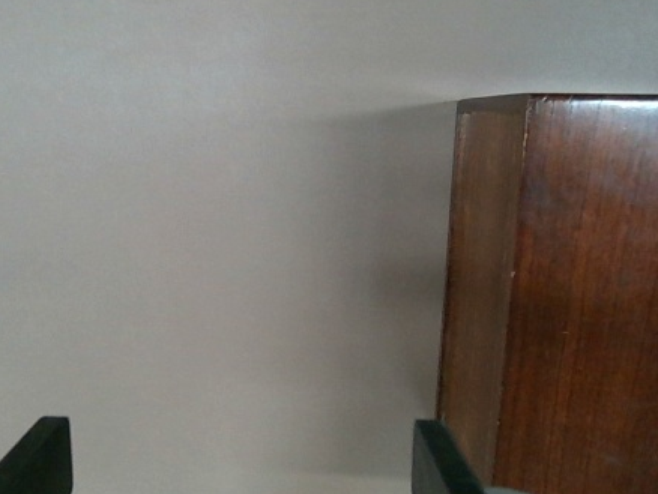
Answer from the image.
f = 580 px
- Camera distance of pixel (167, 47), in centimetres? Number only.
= 55.8
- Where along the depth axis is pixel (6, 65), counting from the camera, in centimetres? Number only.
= 56.2
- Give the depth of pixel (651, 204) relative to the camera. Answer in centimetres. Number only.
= 37.5
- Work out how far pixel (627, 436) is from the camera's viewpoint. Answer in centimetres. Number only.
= 41.0
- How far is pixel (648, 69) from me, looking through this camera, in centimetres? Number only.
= 55.9
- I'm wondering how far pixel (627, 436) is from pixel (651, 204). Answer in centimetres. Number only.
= 15.7
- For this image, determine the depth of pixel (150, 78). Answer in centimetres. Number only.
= 56.5
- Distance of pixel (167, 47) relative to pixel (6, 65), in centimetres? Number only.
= 17.1
